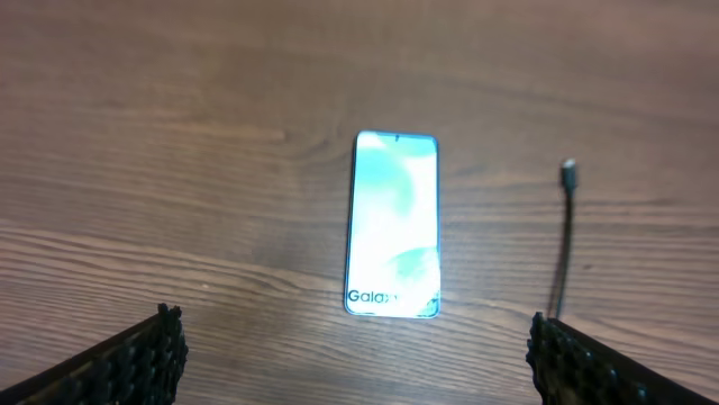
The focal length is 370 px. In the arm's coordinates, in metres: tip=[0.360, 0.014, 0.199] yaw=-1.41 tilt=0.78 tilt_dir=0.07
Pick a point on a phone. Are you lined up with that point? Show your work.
Phone: pixel (393, 245)
Where the gripper would land if it went straight down: (334, 327)
Error right in the picture ≈ 0.047 m
Error up in the picture ≈ 0.064 m
Picture right, in the arm's axes = (cos(yaw), sin(yaw)) = (cos(-1.41), sin(-1.41)) = (0.160, -0.987)
Picture up, in the arm's axes = (-sin(yaw), cos(yaw)) = (0.987, 0.160)
Move = error right × picture right + error up × picture up = 0.047 × (0.160, -0.987) + 0.064 × (0.987, 0.160) = (0.071, -0.036) m
Target = tip + move = (0.360, 0.014) + (0.071, -0.036) = (0.431, -0.022) m
Distance to move = √(0.071² + (-0.036)²) = 0.080 m
Lined up (within 0.02 m)? 0.080 ≥ 0.02, so no
